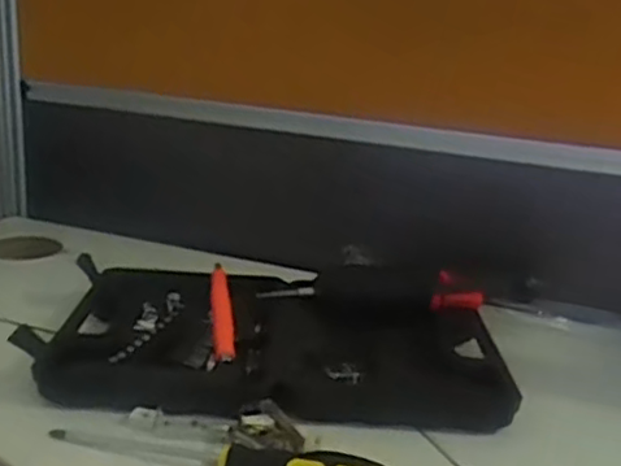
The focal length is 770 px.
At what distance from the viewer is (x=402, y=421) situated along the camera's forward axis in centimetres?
54.0

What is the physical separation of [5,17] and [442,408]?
0.670 m

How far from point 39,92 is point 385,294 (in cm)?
48.5

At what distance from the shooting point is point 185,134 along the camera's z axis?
827mm

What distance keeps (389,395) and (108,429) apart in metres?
0.199

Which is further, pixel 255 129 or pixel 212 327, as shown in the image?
pixel 255 129

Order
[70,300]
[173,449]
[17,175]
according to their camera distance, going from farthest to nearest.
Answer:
[17,175] > [70,300] > [173,449]

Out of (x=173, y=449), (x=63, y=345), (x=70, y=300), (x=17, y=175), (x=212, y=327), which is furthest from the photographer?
(x=17, y=175)

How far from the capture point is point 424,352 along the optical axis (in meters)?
0.616

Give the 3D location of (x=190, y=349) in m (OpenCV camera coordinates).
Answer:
(-0.091, 0.088, 0.579)

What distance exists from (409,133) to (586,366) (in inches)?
10.31

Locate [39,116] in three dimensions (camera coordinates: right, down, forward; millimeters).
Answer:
(-314, -135, 896)

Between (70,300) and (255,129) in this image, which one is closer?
(70,300)

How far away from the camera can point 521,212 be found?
70.4 cm

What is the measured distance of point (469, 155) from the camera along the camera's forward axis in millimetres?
722

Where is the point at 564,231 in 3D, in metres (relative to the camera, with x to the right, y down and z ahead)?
(0.228, -0.001, 0.695)

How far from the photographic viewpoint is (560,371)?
24.89 inches

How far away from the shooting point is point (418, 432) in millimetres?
526

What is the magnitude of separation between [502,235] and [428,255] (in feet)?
0.250

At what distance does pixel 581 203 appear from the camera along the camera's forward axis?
0.693 metres

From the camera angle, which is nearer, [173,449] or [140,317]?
[173,449]

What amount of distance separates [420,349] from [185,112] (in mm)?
367

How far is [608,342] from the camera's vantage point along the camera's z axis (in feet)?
2.297
